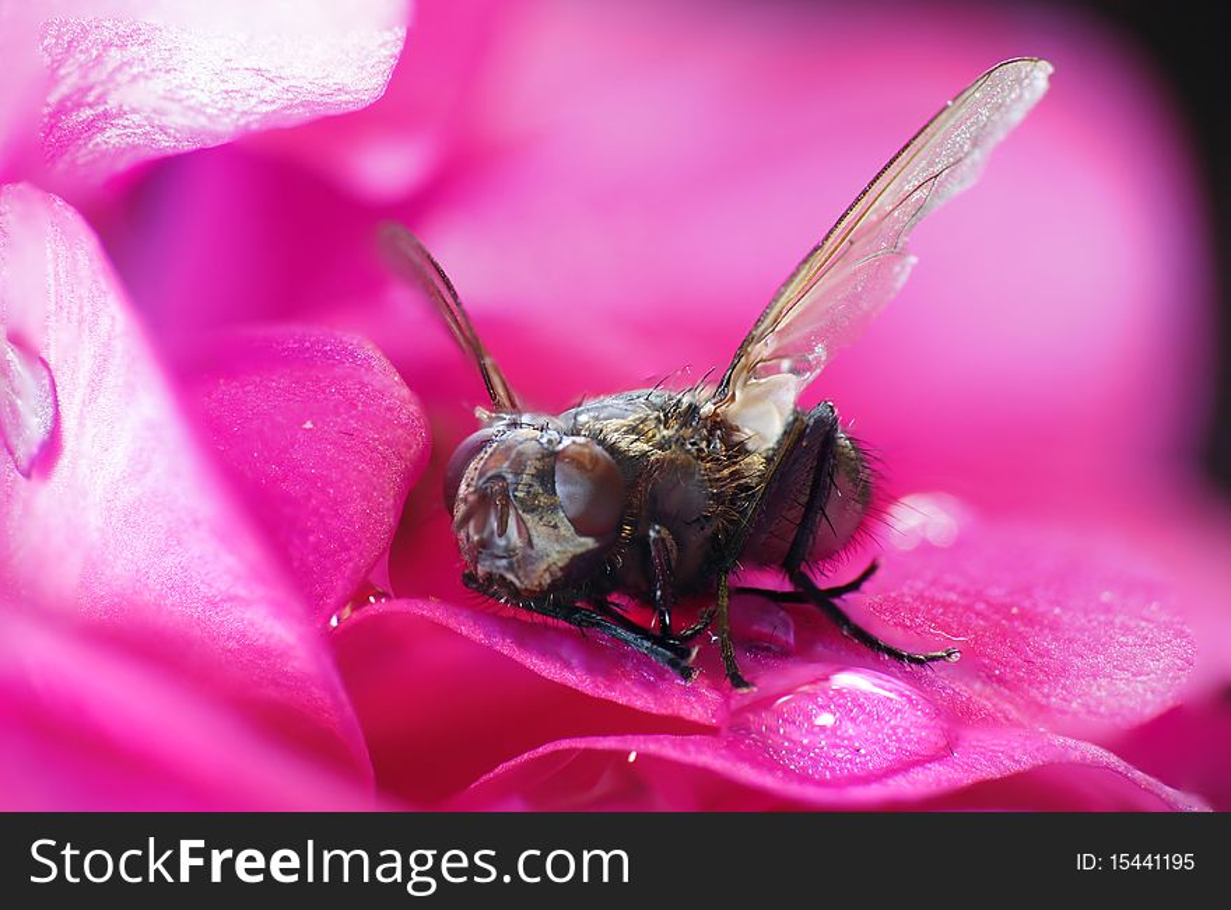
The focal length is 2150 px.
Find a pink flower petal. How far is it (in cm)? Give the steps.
Location: (918, 598)
Endpoints: (403, 609), (1186, 632)
Size in the image = √((1186 - 403)² + (632 - 609)²) = 783 px
Actual size ≈ 1.1 cm
Distance from the camera = focal length · actual size / size in the image = 2150 · 1.1 / 783 = 3.0 cm
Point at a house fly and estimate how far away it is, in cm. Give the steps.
Location: (708, 438)
Endpoints: (518, 606), (1049, 69)
Size in the image = √((1049 - 518)² + (606 - 69)²) = 755 px
Actual size ≈ 1.0 cm
Distance from the camera = focal length · actual size / size in the image = 2150 · 1.0 / 755 = 2.8 cm
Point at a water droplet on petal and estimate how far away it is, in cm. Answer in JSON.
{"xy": [845, 728], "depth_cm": 2.6}
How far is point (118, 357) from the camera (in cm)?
2.4
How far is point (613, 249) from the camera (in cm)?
3.6
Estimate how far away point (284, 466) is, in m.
0.026
